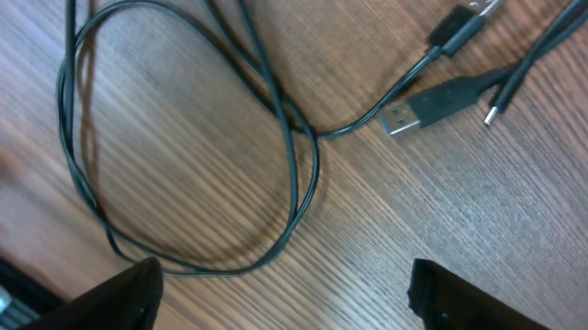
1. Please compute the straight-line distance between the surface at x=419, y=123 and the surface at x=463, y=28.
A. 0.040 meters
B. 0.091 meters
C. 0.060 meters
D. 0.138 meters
A
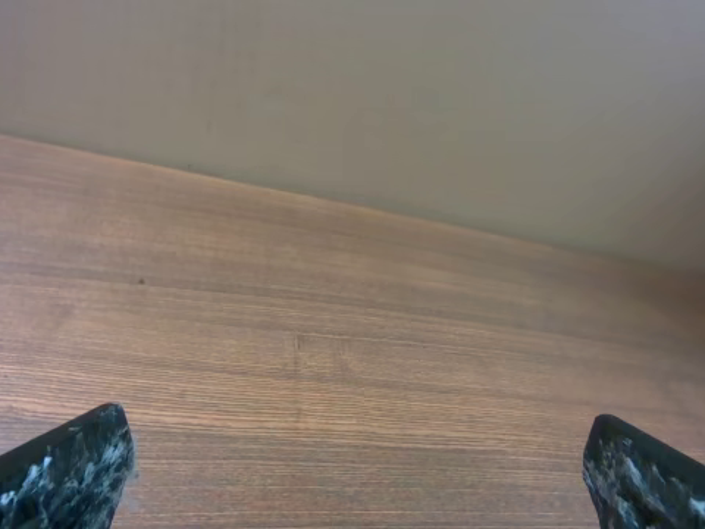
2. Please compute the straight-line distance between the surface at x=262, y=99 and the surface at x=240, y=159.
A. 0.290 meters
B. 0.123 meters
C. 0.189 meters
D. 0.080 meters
D
